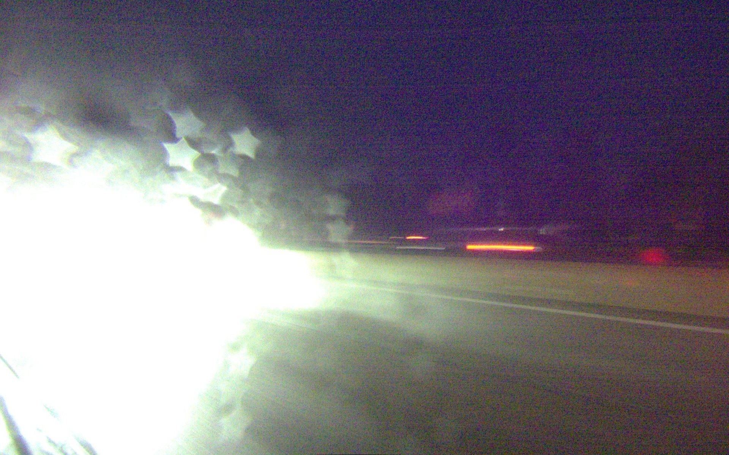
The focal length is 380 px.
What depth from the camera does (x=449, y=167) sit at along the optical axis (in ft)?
37.5

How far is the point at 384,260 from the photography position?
11369 mm

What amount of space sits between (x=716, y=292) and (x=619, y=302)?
1.38 metres

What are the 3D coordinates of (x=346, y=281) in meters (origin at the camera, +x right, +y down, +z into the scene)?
(-0.39, 1.70, 12.06)

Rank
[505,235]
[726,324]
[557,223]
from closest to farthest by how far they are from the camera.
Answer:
1. [726,324]
2. [557,223]
3. [505,235]

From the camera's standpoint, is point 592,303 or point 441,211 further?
point 441,211

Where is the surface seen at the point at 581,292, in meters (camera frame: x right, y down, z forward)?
(4.47, 1.29, 7.62)

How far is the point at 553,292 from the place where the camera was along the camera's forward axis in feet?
26.0

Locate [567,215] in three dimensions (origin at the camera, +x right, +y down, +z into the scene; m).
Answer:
(14.24, -0.69, 25.83)

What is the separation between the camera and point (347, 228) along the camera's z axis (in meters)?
71.4

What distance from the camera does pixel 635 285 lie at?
23.3 feet

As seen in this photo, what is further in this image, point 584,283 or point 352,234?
point 352,234

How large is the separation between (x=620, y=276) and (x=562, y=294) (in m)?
1.07

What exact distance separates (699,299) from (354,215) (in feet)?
215

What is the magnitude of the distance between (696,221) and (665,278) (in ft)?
121

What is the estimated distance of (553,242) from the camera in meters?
15.6

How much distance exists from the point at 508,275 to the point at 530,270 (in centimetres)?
50

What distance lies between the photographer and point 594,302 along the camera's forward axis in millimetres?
7427

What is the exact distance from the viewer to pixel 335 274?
1247cm

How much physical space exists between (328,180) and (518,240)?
52.6 feet

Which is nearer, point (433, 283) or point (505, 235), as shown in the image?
point (433, 283)

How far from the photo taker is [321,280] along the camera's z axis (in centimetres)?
1178

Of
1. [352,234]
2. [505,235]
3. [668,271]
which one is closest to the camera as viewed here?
[668,271]
